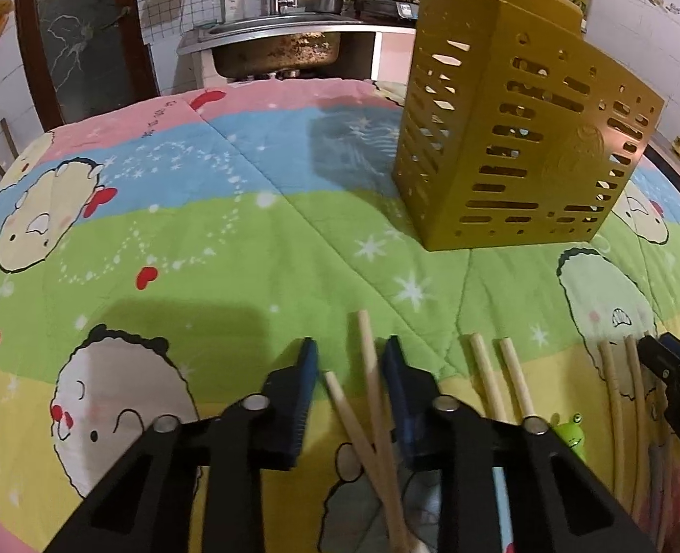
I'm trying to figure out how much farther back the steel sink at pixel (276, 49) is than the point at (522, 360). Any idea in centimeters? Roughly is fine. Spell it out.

sixty-one centimetres

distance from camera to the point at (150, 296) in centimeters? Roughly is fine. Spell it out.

thirteen centimetres

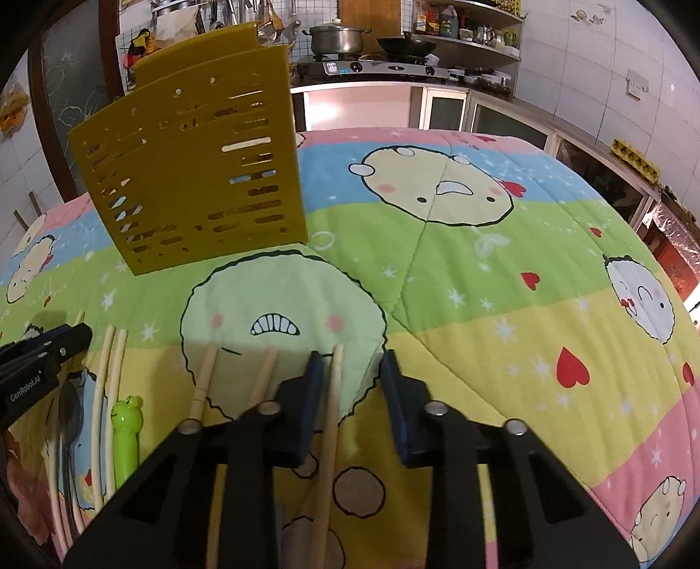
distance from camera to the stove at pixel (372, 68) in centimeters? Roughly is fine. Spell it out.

eighty-eight centimetres

